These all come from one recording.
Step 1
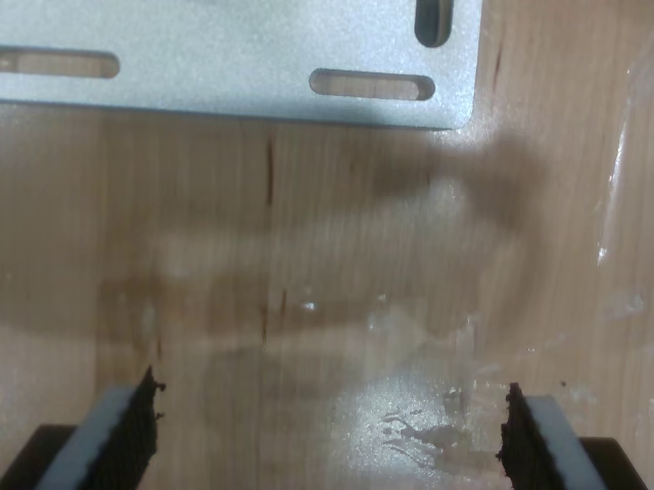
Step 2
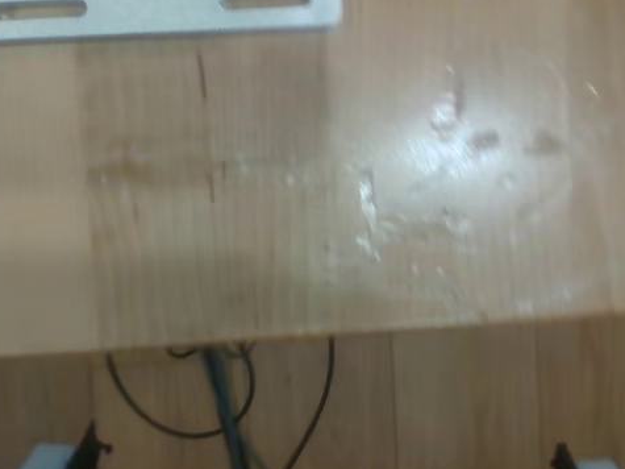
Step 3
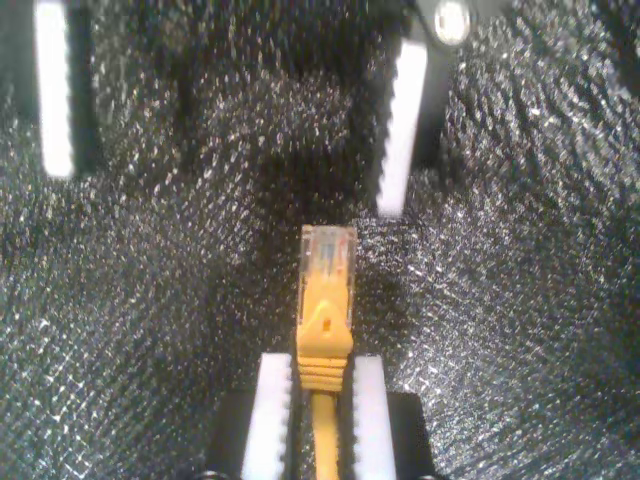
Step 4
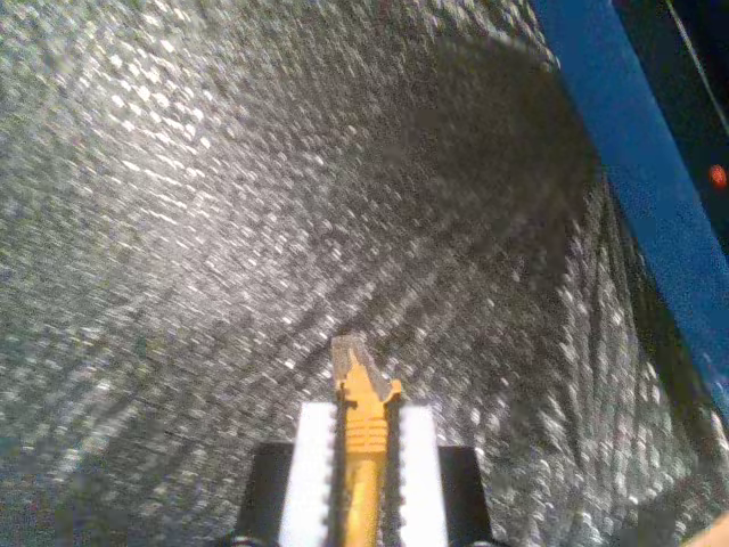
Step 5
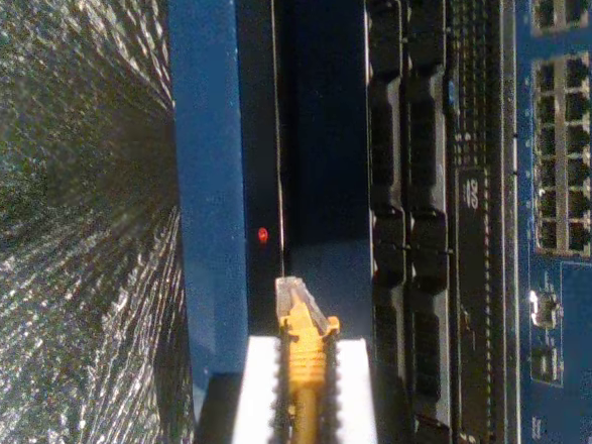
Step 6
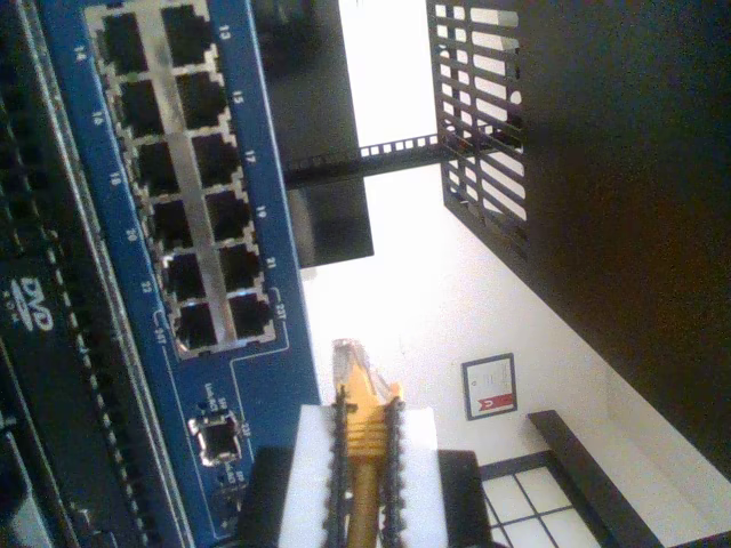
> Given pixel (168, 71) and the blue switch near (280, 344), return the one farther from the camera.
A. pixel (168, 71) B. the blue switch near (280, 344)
B
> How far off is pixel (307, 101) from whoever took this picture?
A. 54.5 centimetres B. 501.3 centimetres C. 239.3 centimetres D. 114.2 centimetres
C
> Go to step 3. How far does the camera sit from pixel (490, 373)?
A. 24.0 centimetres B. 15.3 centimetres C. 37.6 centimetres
C
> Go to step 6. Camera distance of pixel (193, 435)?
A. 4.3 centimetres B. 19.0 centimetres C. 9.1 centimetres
B
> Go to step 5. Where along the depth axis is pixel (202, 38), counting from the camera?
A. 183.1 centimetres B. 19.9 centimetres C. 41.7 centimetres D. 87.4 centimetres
C
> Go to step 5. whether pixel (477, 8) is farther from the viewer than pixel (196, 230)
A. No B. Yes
A
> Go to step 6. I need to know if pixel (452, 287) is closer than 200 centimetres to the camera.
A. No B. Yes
A
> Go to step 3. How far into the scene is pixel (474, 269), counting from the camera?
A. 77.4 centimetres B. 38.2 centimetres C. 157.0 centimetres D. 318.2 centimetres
B
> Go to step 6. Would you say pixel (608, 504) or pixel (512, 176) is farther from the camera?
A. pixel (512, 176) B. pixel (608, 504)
B
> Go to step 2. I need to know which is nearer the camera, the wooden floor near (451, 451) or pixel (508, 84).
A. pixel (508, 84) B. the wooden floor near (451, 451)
A
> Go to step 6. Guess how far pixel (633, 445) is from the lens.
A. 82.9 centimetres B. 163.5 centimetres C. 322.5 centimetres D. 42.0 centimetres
C
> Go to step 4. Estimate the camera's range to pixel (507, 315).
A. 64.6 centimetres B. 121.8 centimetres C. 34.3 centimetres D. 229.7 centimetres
C
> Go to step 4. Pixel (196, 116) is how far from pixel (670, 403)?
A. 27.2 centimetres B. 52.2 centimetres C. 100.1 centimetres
A
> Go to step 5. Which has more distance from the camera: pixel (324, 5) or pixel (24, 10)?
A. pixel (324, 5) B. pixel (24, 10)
A
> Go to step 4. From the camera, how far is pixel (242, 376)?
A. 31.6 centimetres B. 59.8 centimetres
A
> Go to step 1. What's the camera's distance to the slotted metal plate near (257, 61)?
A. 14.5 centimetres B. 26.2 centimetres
A
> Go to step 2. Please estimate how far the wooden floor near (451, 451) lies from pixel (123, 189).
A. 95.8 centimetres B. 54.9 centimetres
A
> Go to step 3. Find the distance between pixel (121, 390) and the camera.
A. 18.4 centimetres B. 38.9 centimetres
B
